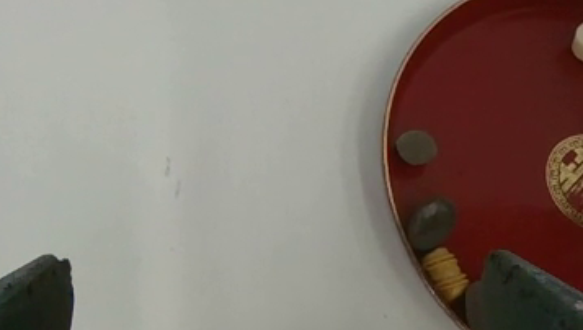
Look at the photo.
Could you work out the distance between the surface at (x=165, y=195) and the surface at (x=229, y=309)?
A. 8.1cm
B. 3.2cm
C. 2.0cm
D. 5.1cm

A

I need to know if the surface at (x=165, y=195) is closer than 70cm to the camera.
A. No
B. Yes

B

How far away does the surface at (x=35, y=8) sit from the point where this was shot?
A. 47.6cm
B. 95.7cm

A

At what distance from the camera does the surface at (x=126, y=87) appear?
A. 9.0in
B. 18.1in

B

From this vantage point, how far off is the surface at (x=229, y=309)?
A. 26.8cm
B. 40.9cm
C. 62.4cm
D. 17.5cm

B

